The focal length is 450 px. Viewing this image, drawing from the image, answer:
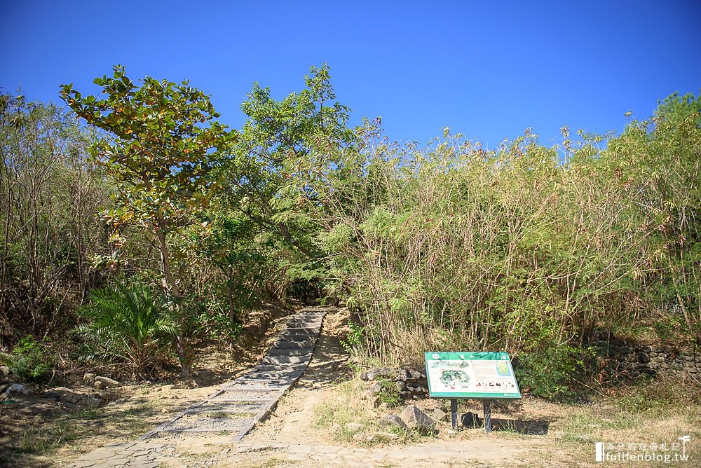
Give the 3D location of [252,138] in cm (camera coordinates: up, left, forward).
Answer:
(180, 185, 844)

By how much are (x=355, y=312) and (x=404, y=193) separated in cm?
269

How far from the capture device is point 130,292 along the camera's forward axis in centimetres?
715

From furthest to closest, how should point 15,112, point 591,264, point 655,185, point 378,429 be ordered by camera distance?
1. point 15,112
2. point 655,185
3. point 591,264
4. point 378,429

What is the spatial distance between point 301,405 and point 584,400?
147 inches

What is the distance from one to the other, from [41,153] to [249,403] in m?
5.69

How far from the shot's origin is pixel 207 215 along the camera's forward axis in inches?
297

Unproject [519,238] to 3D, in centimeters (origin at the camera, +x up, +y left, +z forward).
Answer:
(-6, -211, 563)

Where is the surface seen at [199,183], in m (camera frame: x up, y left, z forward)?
(0.83, 2.46, 7.31)

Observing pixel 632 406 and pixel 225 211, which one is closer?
pixel 632 406

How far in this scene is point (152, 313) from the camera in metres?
7.00

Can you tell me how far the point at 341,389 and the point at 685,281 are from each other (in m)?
5.11

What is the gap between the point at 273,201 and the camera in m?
7.82

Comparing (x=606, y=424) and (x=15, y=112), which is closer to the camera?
(x=606, y=424)

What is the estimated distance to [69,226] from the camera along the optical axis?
7.93 metres

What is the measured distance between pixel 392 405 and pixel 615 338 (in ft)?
12.2

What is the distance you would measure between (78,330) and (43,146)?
3.39 m

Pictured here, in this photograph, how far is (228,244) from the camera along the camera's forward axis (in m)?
8.62

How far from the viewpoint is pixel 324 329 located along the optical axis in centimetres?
982

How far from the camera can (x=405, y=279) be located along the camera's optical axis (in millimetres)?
6086

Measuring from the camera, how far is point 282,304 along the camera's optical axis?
1169 centimetres

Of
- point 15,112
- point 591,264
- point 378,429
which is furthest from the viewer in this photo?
point 15,112

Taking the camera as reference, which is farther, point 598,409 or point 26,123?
point 26,123
